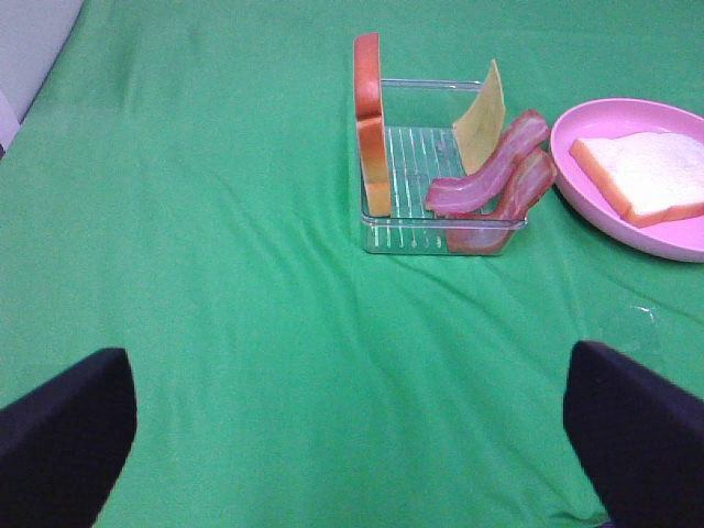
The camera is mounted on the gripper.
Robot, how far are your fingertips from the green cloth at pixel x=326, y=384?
10.7 in.
